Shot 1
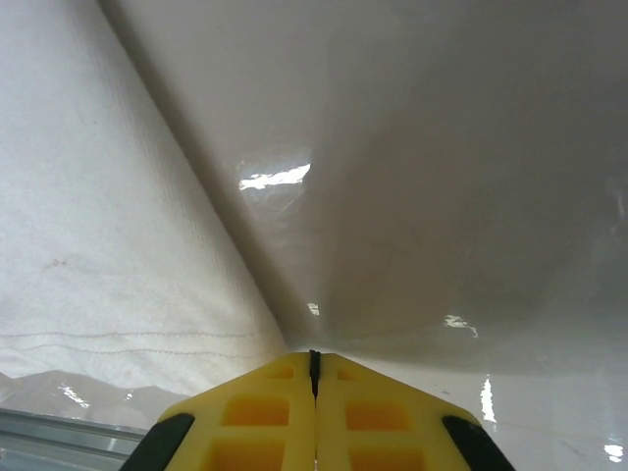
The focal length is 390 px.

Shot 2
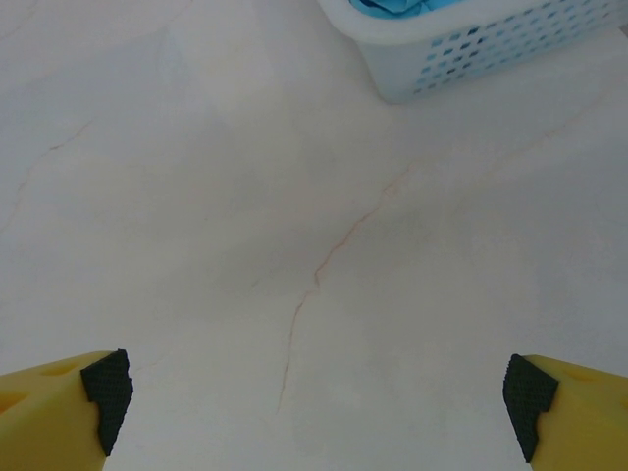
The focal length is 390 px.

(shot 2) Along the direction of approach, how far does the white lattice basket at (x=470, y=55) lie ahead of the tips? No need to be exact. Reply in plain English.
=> 19cm or so.
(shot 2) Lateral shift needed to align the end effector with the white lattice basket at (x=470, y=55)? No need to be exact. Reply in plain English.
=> About 9cm right, I think.
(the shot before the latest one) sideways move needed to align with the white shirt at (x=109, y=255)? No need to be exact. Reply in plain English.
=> I'd say 5cm left.
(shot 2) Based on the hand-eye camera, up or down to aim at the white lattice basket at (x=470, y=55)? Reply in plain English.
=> Nudge it up.
